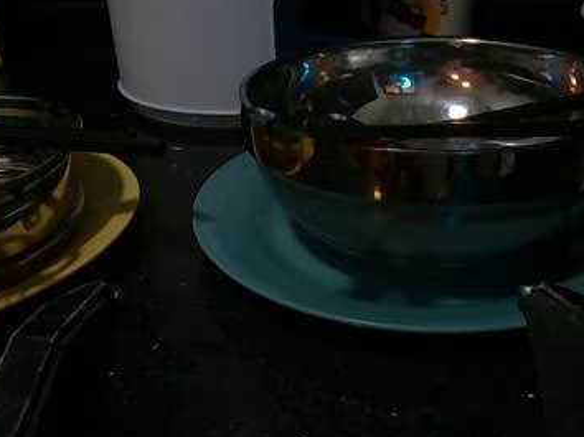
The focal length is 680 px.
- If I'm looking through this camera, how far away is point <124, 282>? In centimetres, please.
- 29.9 centimetres
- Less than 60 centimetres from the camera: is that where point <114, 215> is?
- yes
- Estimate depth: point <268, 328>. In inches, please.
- 10.5 inches
